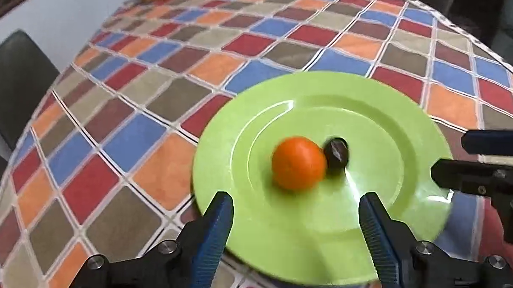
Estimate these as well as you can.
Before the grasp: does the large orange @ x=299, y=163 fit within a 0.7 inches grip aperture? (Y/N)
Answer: N
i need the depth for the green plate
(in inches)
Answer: About 7 inches.
